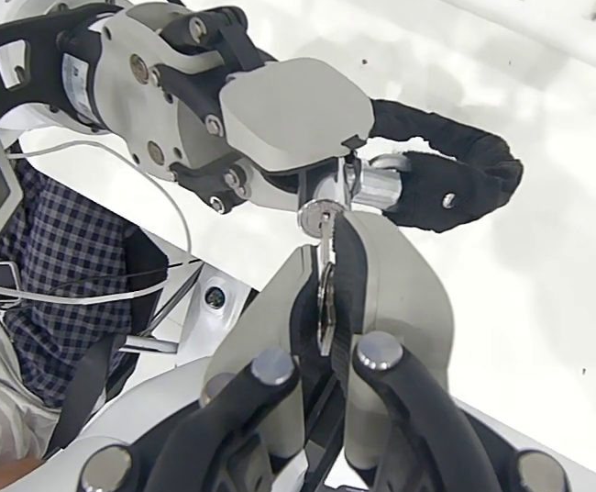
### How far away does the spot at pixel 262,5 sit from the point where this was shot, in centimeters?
44.6 centimeters

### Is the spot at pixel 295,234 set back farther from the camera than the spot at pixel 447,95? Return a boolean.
true

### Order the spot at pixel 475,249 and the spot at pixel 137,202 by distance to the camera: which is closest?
the spot at pixel 475,249

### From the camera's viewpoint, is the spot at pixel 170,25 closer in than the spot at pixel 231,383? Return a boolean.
false

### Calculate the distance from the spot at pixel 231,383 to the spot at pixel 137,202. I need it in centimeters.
55.9 centimeters

